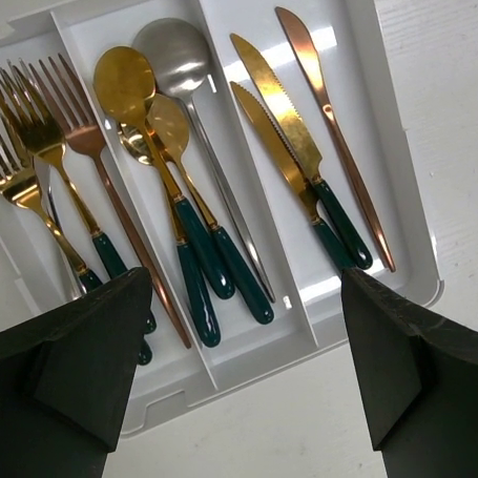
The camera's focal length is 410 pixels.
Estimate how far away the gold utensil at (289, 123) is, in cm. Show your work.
Physical size: about 19.2 cm
Endpoints: (241, 37), (369, 267)
Apparent size = sqrt((369 - 241)^2 + (267 - 37)^2) = 263 px
Depth = focal length * physical size / apparent size = 410 * 19.2 / 263 = 29.9 cm
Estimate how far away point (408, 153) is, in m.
0.28
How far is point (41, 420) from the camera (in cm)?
7.7
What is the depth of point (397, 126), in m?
0.28
